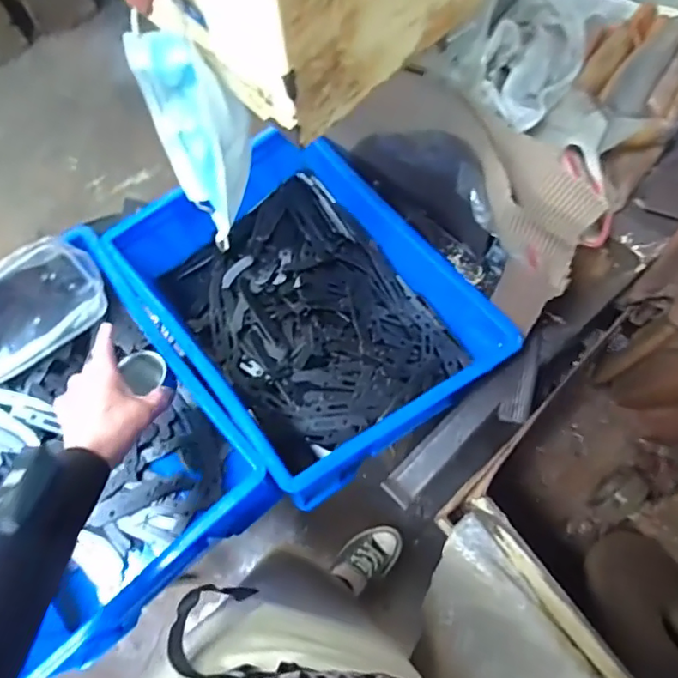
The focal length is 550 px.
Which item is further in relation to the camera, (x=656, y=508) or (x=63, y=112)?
(x=63, y=112)

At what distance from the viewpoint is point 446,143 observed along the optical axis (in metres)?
0.547

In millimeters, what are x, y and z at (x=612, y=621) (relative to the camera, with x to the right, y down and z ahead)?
(243, 252, 489)

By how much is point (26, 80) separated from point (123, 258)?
1.432 m

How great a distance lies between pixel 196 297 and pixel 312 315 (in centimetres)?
15.9

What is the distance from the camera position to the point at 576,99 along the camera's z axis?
0.491 m

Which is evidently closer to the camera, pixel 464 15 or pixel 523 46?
pixel 464 15

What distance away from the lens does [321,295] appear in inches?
28.06

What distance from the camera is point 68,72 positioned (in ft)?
5.547

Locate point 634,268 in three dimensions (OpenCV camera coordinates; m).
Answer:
(0.270, -0.065, 0.503)

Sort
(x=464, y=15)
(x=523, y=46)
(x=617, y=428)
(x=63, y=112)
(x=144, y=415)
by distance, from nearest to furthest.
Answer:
(x=464, y=15), (x=523, y=46), (x=144, y=415), (x=617, y=428), (x=63, y=112)

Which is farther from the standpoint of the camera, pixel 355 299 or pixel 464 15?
pixel 355 299

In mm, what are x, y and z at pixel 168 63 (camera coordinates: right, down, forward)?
(-123, -199, 398)

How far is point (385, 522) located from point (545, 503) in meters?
0.646

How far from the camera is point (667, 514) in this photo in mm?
571

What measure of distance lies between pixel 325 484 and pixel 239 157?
38.7cm

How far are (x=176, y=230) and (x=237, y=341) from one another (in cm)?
16.3

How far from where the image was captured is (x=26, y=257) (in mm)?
635

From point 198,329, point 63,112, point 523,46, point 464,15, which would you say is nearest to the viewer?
point 464,15

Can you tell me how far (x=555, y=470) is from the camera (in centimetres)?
65.5

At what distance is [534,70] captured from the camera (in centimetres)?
47.4

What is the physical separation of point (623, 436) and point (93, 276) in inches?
26.04

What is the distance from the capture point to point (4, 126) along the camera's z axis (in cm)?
172.7
